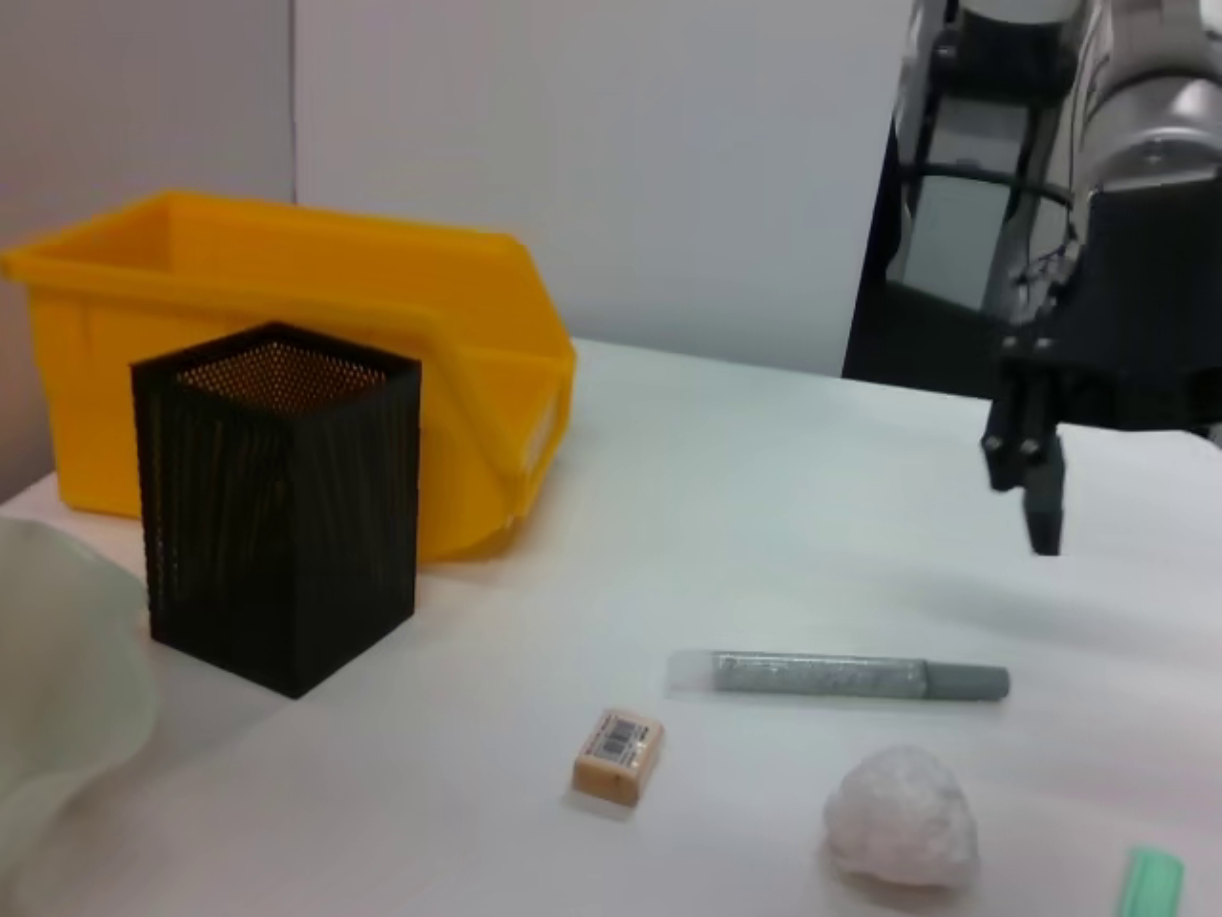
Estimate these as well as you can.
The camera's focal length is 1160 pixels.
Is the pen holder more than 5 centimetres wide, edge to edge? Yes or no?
yes
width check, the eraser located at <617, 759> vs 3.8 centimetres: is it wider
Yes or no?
no
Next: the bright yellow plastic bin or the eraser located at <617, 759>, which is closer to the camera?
the eraser
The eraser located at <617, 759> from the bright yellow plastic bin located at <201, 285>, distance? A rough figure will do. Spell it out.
twenty-five centimetres
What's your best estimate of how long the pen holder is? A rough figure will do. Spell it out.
fourteen centimetres
